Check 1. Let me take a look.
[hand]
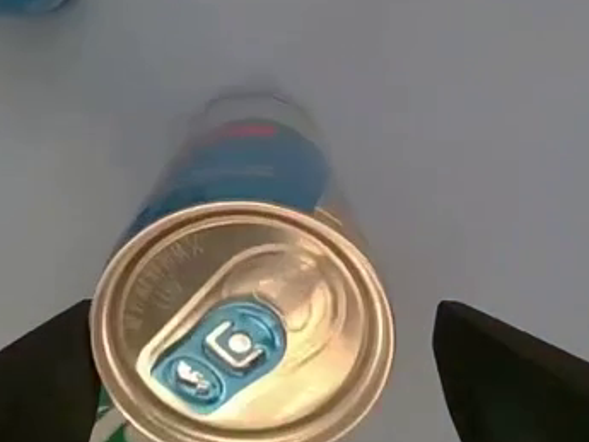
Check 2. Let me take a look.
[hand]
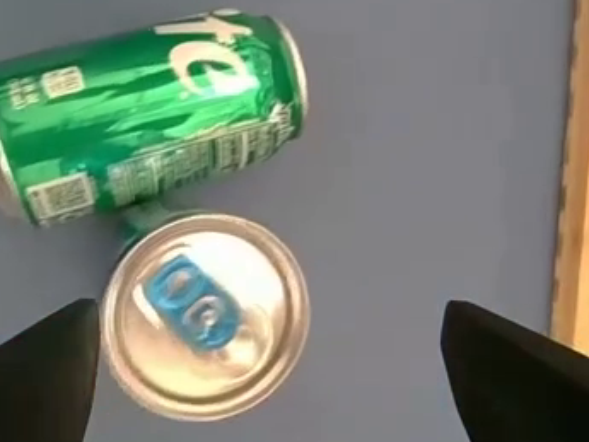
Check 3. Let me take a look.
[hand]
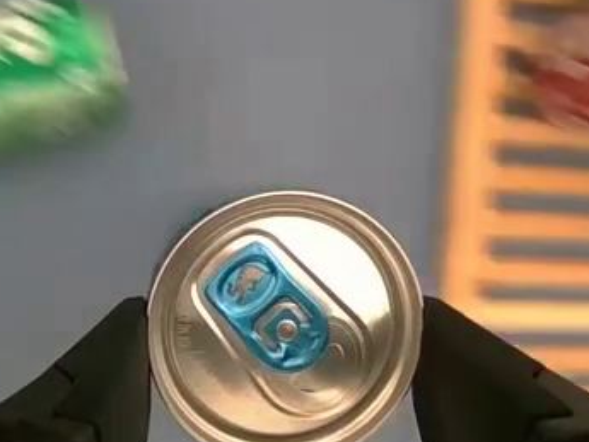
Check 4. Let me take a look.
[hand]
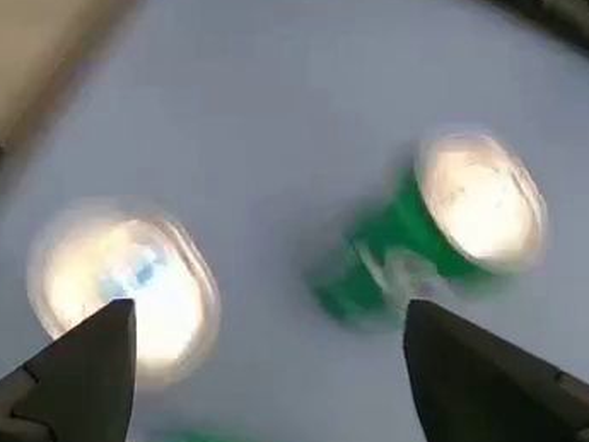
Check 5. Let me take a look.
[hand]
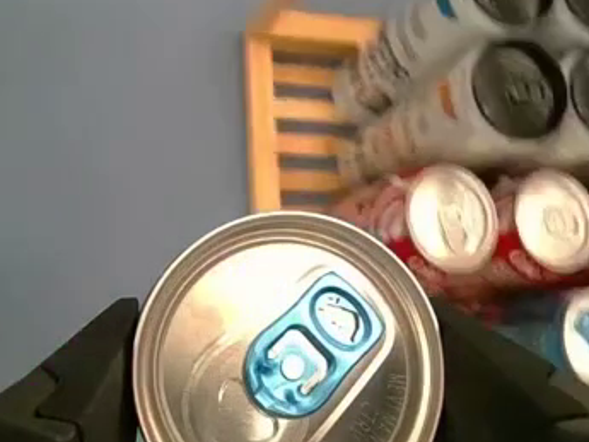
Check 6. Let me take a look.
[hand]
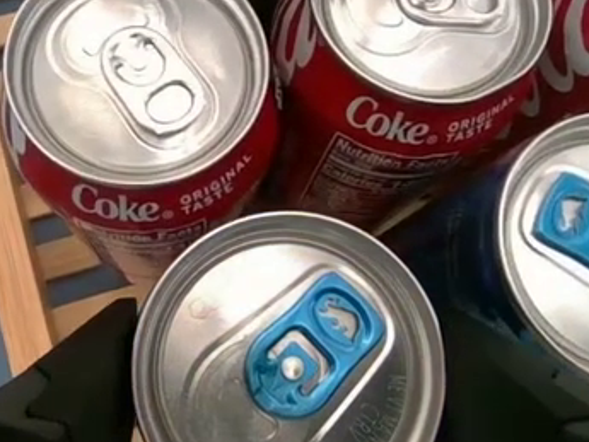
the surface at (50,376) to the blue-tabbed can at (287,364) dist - 34mm
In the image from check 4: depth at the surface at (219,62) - 369mm
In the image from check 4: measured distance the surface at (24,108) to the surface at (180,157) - 97mm
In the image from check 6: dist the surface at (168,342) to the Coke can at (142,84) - 54mm
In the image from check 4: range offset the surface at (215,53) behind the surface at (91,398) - 301mm
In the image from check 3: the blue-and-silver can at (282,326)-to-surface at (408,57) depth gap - 233mm
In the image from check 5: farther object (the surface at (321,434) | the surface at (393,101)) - the surface at (393,101)
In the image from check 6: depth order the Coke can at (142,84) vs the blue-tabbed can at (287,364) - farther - the Coke can
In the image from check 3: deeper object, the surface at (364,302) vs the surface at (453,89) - the surface at (453,89)
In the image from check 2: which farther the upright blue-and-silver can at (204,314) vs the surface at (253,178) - the surface at (253,178)
